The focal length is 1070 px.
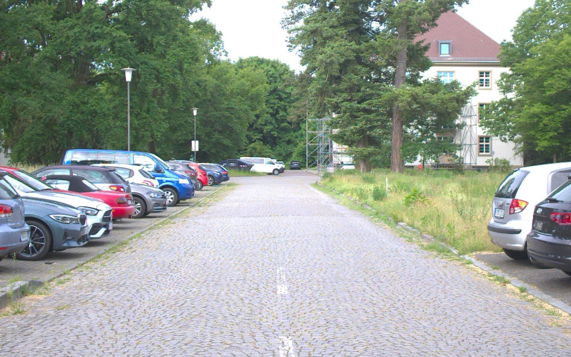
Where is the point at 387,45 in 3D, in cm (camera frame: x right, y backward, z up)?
(727, -7644, 950)

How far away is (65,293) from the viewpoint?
13.2 meters

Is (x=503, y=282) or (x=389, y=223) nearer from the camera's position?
(x=503, y=282)

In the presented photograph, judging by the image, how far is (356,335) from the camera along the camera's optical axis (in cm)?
958

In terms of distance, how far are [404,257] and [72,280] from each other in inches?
225

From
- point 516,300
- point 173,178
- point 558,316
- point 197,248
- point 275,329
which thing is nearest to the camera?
point 275,329

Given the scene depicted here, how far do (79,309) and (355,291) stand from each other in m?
3.33

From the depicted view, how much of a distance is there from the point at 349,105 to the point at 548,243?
66.2 metres

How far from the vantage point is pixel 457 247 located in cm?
1931

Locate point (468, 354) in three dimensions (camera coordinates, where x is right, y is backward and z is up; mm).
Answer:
(1505, -8814, -1439)

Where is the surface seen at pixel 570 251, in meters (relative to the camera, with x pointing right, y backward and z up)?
(3.34, -12.51, -0.85)

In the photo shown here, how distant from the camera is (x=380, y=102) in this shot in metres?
78.1

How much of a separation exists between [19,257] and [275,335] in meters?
6.18

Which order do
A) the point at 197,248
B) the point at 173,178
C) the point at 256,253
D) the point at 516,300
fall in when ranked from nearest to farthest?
the point at 516,300 < the point at 256,253 < the point at 197,248 < the point at 173,178

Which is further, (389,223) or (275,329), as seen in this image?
(389,223)

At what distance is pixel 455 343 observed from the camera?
921 cm

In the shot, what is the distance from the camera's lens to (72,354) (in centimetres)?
876

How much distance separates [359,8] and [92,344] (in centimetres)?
6976

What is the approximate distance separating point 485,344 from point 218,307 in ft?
10.7

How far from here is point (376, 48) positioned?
77.3m

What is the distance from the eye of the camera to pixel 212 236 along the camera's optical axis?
72.0 feet

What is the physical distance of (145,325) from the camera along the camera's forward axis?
10.2m

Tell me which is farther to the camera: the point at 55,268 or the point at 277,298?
the point at 55,268
